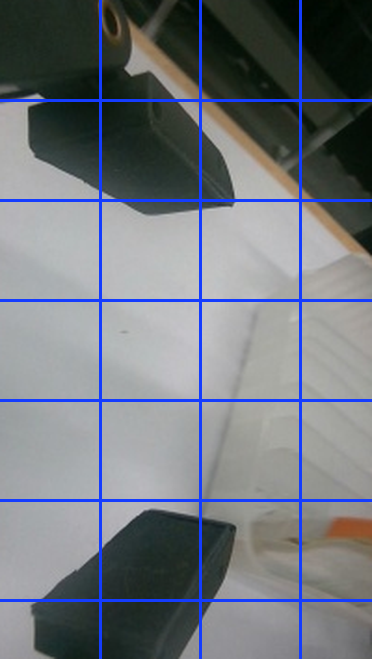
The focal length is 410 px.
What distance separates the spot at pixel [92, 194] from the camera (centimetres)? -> roughly 28.1 cm
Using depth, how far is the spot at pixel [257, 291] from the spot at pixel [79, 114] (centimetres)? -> roughly 30.3 cm
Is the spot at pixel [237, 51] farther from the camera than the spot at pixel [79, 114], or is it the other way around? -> the spot at pixel [237, 51]
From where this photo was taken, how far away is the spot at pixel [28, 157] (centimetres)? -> roughly 26.0 cm
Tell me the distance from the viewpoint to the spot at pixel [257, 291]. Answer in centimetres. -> roughly 36.4 cm
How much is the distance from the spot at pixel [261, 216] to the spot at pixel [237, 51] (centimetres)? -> roughly 166.2 cm
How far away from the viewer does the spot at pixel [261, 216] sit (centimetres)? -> roughly 41.1 cm
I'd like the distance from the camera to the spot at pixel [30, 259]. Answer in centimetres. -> roughly 23.8 cm
